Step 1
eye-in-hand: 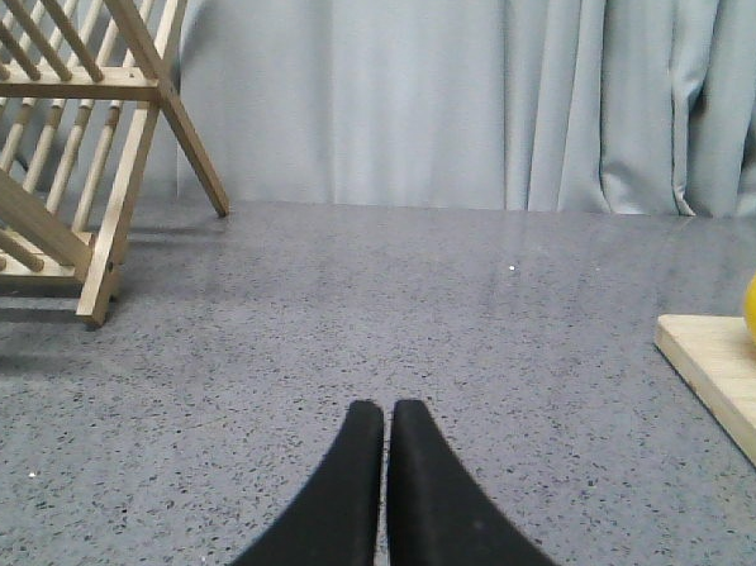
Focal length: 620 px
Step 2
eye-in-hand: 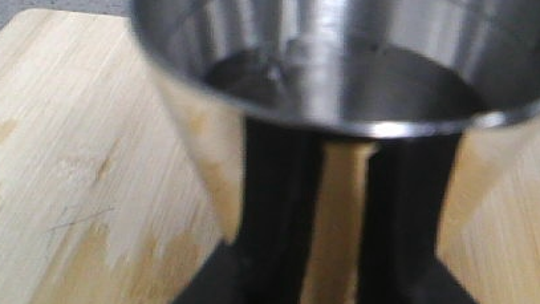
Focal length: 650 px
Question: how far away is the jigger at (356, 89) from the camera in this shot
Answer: Approx. 9.4 centimetres

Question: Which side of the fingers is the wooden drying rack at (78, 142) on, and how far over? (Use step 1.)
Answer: 22.3 centimetres to the left

